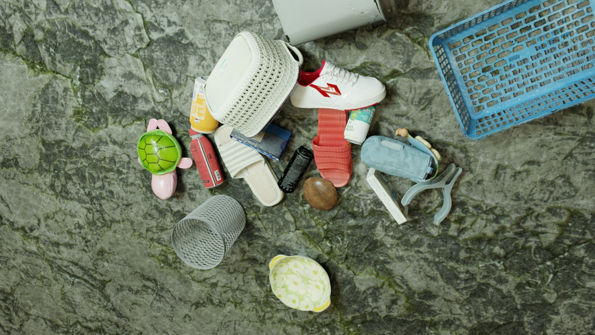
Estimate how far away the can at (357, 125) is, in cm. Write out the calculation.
Edges: (370, 106), (357, 144)
True size across the view: about 10.0 cm
Apparent size = sqrt((370 - 357)^2 + (144 - 106)^2) = 40 px
Focal length: about 430 px
Distance = focal length * true size / apparent size = 430 * 10.0 / 40 = 107.5 cm
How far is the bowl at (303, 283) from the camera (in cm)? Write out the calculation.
Edges: (270, 283), (330, 283)
True size across the view: about 18.2 cm
Apparent size = 330 - 270 = 60 px
Distance = focal length * true size / apparent size = 430 * 18.2 / 60 = 130.4 cm
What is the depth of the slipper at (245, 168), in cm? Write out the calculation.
Edges: (213, 135), (283, 198)
True size across the view: about 26.5 cm
Apparent size = sqrt((283 - 213)^2 + (198 - 135)^2) = 94 px
Distance = focal length * true size / apparent size = 430 * 26.5 / 94 = 121.2 cm
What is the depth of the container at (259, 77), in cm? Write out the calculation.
Edges: (278, 39), (224, 124)
True size across the view: about 24.5 cm
Apparent size = sqrt((278 - 224)^2 + (124 - 39)^2) = 101 px
Distance = focal length * true size / apparent size = 430 * 24.5 / 101 = 104.3 cm
